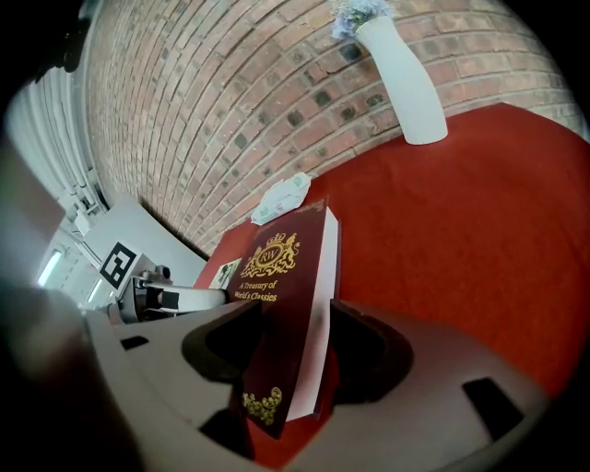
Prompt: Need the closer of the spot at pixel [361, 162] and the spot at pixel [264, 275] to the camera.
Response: the spot at pixel [264, 275]

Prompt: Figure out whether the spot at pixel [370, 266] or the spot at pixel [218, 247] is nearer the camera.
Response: the spot at pixel [370, 266]

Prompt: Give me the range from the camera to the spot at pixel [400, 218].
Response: 13.4 cm

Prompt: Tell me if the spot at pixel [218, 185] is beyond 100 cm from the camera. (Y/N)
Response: N

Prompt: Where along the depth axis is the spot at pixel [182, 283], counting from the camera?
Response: 83.1 cm

